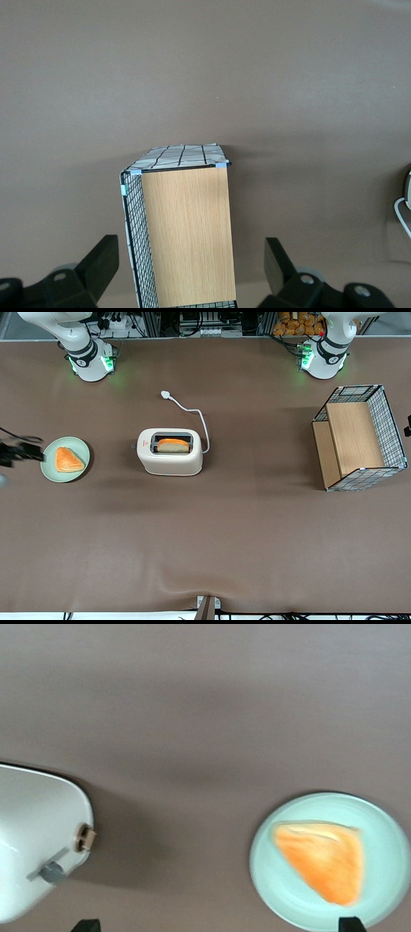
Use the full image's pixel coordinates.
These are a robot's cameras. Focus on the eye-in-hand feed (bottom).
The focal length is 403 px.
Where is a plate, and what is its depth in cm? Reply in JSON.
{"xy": [271, 880], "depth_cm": 54.6}
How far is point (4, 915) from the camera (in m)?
0.421
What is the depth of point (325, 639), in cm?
46.9
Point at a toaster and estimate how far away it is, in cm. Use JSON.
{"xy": [1, 828], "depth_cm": 40.3}
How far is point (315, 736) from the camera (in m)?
0.500
